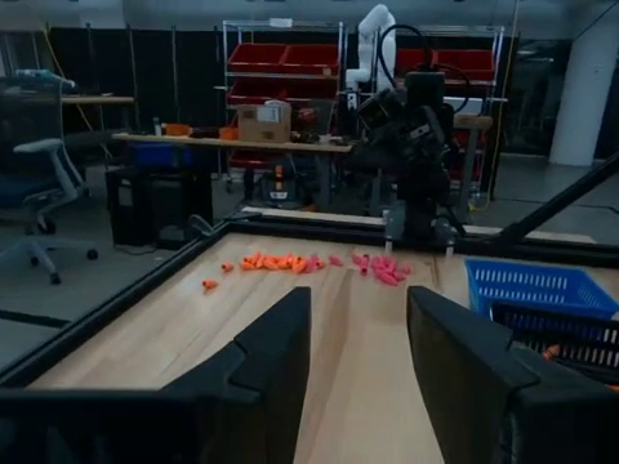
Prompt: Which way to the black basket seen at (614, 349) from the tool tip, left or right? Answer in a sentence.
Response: In this image, the black basket sits on the gripper's right.

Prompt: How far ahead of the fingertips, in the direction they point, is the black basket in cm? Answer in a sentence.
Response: Moving straight along its axis, the tool tip reaches the level of the black basket after 26.9 centimetres.

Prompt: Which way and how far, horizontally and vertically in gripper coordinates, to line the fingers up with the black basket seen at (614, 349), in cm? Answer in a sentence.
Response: Aligning the claw with the black basket seen at (614, 349) in the gripper frame takes 28.6 centimetres right and 20.3 centimetres down.

